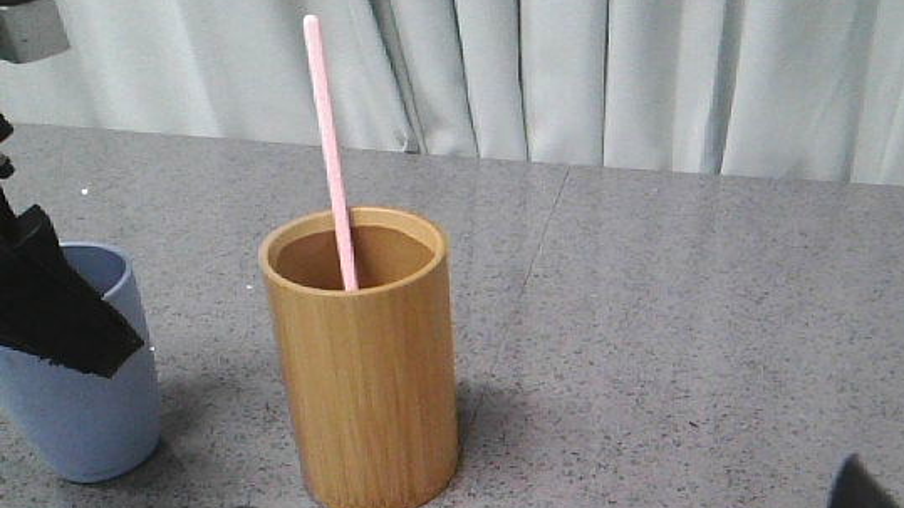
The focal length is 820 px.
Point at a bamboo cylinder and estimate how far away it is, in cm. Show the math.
Pixel: (361, 362)
Opposite edges: (282, 373), (453, 352)
Size in pixels = √((453 - 282)² + (373 - 352)²) = 172 px
True size ≈ 7.8 cm
Distance = focal length · true size / size in pixels = 820 · 7.8 / 172 = 37.2 cm
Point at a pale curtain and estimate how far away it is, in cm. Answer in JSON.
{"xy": [705, 52], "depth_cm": 71.3}
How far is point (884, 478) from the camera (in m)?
0.43
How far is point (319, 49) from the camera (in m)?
0.35
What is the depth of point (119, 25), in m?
0.79
